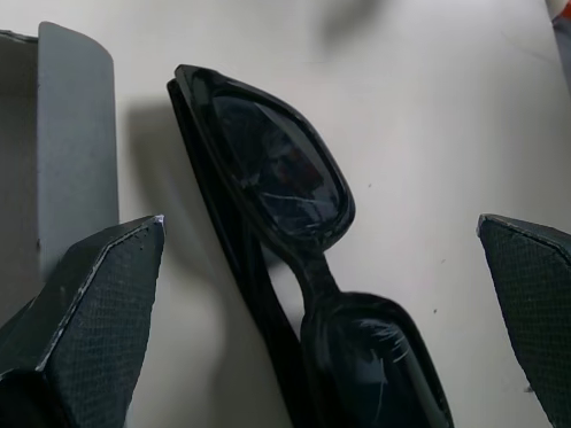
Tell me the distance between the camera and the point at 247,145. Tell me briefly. About 12.3 cm from the camera.
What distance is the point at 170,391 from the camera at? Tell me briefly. Looks like 10.9 cm.
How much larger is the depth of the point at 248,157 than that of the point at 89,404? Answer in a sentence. I'd say 5.7 cm.
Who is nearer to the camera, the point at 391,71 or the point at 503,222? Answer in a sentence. That would be the point at 503,222.
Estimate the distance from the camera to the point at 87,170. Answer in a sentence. The point at 87,170 sits about 9.3 cm away.
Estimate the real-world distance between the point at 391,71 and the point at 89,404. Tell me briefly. Estimated: 16.0 cm.
